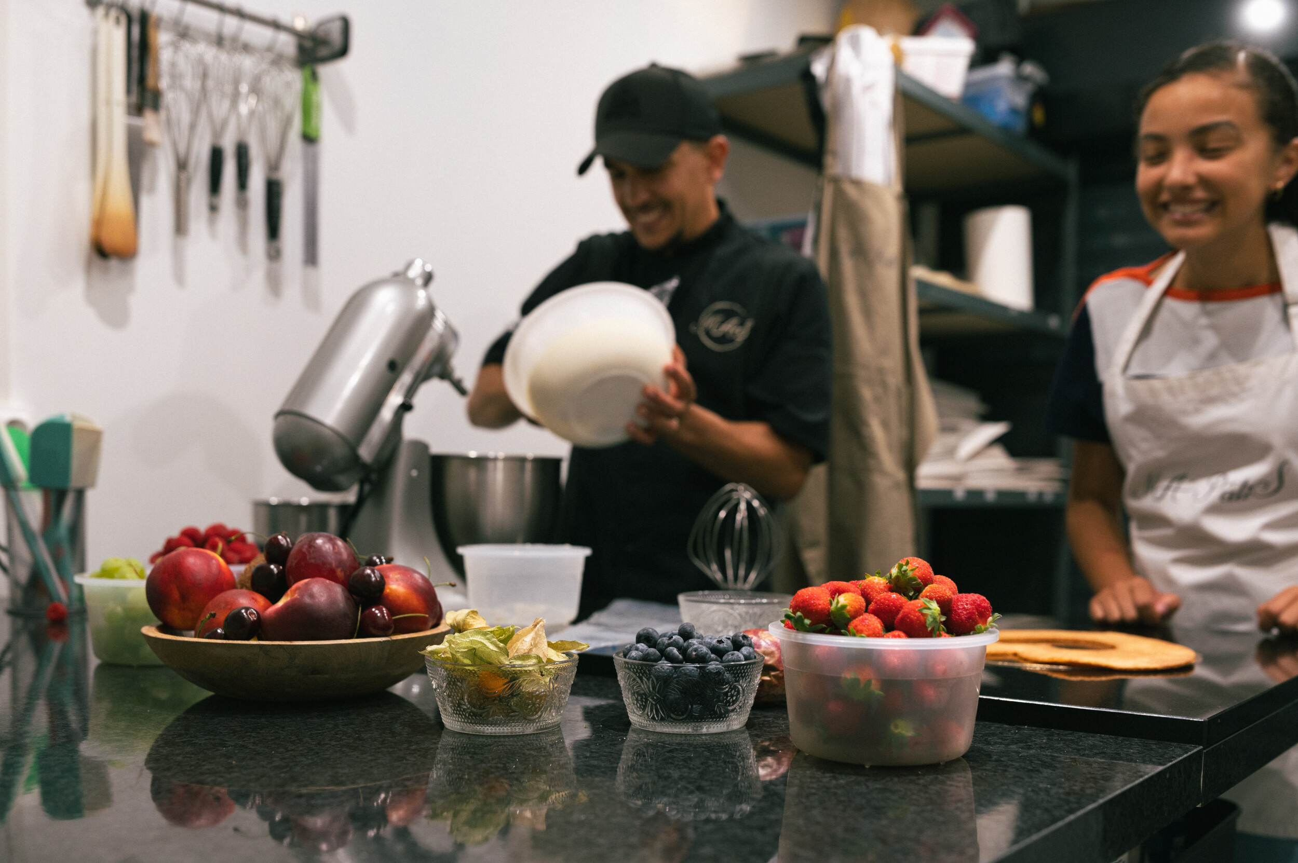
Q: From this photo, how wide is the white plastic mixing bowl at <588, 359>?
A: Maybe 0.7 feet.
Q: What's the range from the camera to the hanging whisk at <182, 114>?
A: 8.2 feet.
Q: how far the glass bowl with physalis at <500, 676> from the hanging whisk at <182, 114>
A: Close to 4.7 feet.
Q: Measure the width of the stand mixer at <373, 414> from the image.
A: It's about 0.8 feet across.
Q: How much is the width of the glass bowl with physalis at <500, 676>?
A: 0.4 feet
